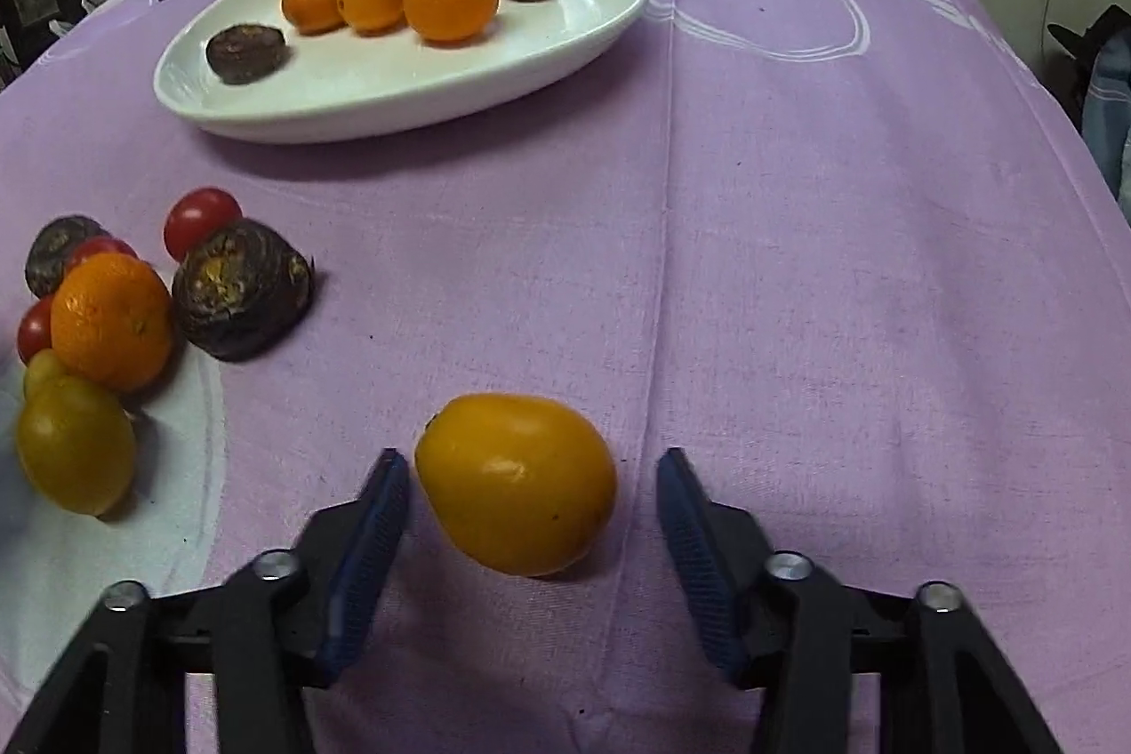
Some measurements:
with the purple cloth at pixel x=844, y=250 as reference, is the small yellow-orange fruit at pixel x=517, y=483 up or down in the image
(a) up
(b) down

b

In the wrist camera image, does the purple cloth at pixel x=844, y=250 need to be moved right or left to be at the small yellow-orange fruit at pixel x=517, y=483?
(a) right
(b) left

b

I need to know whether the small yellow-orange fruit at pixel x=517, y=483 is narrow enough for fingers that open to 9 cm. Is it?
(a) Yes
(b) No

a

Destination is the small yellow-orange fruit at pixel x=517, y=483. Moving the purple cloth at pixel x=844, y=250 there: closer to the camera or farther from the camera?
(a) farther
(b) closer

b

